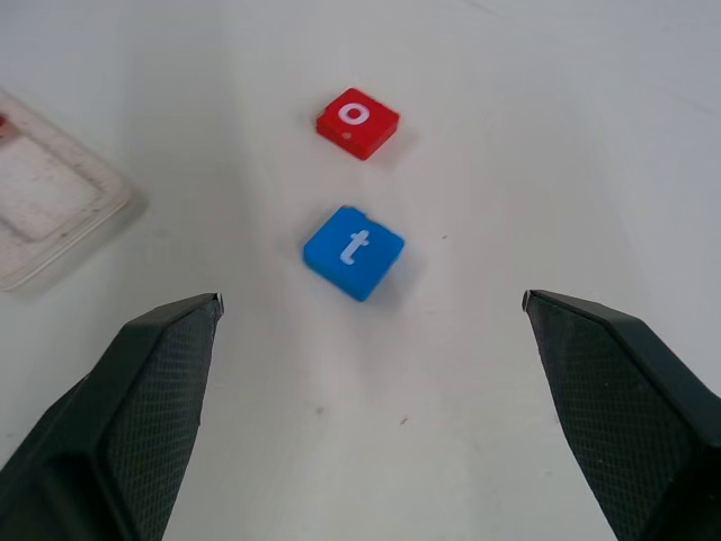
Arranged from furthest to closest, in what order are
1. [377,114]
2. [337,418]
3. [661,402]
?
[377,114], [337,418], [661,402]

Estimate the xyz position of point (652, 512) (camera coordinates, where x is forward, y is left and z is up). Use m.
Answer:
(0.063, -0.042, -0.035)

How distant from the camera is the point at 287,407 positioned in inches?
5.99

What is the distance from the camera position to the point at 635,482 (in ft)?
0.215

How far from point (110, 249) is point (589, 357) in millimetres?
172

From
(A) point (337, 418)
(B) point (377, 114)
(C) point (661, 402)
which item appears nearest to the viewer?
(C) point (661, 402)

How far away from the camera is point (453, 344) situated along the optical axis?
0.166m

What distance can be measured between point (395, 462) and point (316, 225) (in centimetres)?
9.9

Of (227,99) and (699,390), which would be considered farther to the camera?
(227,99)

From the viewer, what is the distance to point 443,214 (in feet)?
0.635

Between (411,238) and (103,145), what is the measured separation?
0.147m

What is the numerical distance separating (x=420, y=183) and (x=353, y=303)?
67 mm

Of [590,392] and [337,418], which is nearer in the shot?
[590,392]

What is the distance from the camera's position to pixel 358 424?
0.153m

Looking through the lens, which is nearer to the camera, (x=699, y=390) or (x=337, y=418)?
(x=699, y=390)

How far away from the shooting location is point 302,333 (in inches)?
6.58

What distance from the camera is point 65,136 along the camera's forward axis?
7.98 inches

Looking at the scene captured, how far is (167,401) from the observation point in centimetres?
7.3

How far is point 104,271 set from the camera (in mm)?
172

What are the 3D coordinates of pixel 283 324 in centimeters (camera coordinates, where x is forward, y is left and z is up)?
(16.8, 2.7, -2.0)

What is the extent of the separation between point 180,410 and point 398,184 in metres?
0.147

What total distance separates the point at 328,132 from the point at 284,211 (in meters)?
0.047

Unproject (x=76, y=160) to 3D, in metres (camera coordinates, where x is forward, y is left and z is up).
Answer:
(0.197, 0.125, 0.049)
